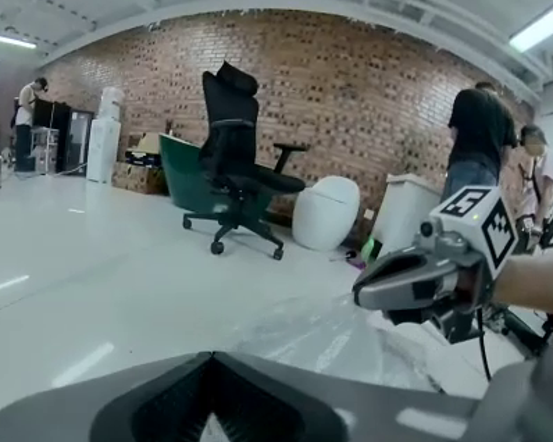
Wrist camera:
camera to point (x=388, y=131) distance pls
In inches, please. 82.1
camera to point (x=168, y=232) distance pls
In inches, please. 42.9
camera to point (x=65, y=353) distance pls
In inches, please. 8.8
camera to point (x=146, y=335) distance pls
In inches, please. 14.7
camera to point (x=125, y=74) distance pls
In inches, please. 89.3
